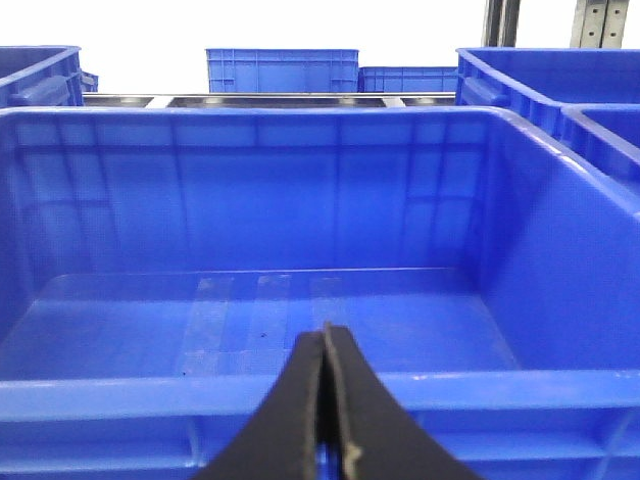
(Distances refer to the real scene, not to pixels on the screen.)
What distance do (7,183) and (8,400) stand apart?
1.030 ft

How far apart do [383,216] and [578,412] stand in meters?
0.304

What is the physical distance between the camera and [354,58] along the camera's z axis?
44.21 inches

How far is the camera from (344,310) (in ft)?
1.399

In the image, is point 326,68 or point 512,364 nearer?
point 512,364

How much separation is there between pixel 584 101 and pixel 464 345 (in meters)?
0.463

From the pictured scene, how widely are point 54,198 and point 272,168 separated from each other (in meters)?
0.189

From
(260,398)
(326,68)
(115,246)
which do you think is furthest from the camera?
(326,68)

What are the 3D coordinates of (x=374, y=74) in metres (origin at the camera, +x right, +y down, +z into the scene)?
(0.140, -0.429, 1.288)

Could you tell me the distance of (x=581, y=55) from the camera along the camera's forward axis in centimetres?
65.6

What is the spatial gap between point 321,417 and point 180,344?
1.065ft

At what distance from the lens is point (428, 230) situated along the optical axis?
0.452m

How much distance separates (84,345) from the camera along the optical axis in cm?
39.2

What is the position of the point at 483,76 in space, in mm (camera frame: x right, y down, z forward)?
(183, -184, 560)

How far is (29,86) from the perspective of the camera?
0.528 meters

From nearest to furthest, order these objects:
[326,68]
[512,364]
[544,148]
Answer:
[544,148] → [512,364] → [326,68]

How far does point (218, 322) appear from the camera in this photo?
0.414m

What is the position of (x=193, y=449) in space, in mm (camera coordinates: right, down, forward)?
(-38, 62, 151)

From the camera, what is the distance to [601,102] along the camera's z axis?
26.69 inches

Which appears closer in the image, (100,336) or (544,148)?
(544,148)

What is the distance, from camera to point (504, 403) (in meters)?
0.143

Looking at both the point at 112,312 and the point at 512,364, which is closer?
the point at 512,364

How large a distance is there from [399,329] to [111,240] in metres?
0.266
